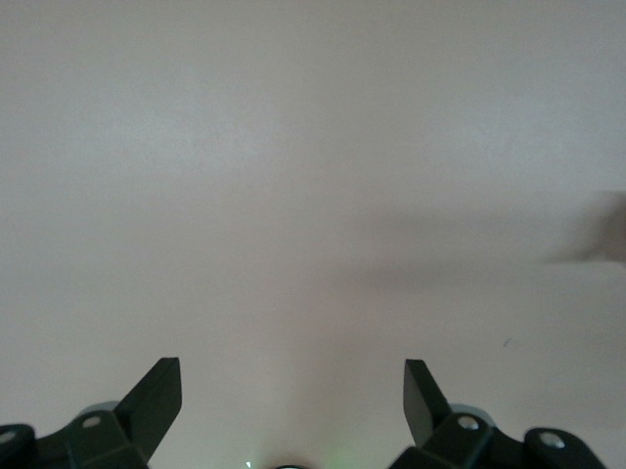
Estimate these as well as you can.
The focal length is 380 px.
Q: How far is the spot at pixel <198, 98> from me, looking through this camera? Measure in m.
A: 0.575 meters
Q: What is the Euclidean distance between the spot at pixel <503, 116> and the spot at pixel <75, 87>? Measure in m.
A: 0.661 meters
Q: Estimate the camera's range to the spot at pixel <525, 104>. Measure in m.
A: 0.594 meters
Q: If I drew a straight line from the spot at pixel <198, 98> to the spot at pixel <44, 270>, how long would it be? Measure in m.
A: 0.379 meters
Q: what is distance between the spot at pixel <178, 70> and the spot at pixel <525, 104>
Measure in m.
A: 0.541 meters
Q: In this image, is the spot at pixel <75, 87> over 0.3 meters away from the camera?
A: yes
Q: How far from the camera would you say the spot at pixel <132, 291> is? Measure in m.
A: 0.628 meters
